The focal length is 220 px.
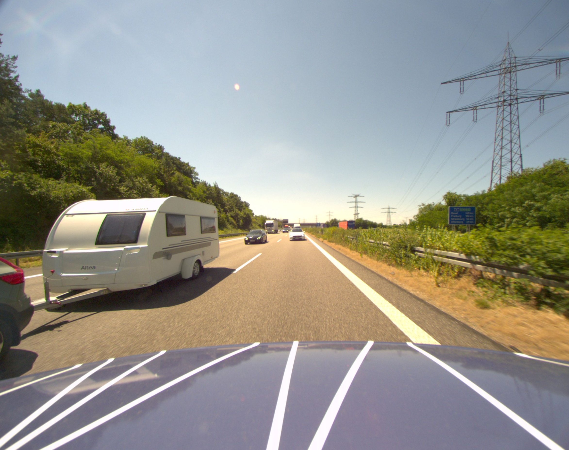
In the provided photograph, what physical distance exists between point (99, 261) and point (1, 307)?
242 centimetres

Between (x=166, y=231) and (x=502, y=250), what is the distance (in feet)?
24.4

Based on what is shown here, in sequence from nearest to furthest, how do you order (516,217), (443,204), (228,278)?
(228,278), (516,217), (443,204)

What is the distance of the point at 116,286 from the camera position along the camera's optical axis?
4.84 m

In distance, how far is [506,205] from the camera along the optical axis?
2693 cm

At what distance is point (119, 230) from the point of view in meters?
5.53

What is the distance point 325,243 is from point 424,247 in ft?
47.4

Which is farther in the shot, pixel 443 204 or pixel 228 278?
pixel 443 204

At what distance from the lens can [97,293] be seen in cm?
485

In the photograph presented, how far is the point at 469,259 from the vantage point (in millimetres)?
5069

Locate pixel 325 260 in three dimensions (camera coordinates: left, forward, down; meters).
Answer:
(-2.06, 10.73, 1.74)

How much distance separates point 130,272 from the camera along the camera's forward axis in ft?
16.1

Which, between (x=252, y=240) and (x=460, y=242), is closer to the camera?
(x=460, y=242)

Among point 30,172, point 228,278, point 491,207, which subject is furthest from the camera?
point 491,207

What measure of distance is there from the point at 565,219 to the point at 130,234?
123 feet

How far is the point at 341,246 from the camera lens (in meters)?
17.1

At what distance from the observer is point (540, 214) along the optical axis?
75.7 feet

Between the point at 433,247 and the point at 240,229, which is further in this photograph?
the point at 240,229

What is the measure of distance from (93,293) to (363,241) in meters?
12.0

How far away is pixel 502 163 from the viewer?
4557 cm

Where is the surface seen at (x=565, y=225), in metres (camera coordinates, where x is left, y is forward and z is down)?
(-29.41, 21.57, 0.08)

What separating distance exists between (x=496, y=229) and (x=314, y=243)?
2795 cm

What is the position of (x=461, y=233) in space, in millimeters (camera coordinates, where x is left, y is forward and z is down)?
(-26231, 31293, 1271)
